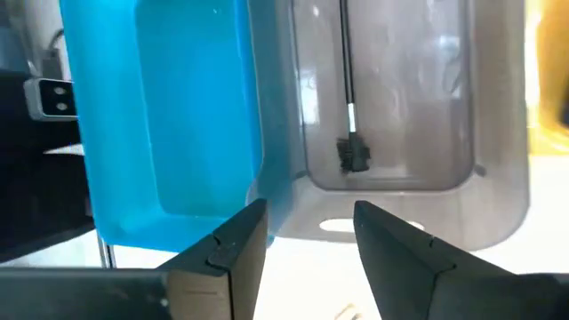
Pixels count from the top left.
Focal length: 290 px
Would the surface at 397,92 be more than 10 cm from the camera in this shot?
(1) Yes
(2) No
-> 1
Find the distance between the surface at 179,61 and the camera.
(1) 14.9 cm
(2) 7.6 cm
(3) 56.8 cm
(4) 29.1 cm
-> 4
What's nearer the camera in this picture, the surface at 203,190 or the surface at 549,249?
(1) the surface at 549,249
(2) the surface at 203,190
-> 1
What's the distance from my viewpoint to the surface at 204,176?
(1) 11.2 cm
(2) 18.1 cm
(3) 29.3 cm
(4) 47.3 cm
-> 3
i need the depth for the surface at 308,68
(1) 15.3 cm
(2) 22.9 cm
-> 2
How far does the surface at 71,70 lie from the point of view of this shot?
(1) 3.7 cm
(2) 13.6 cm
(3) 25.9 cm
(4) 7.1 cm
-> 3
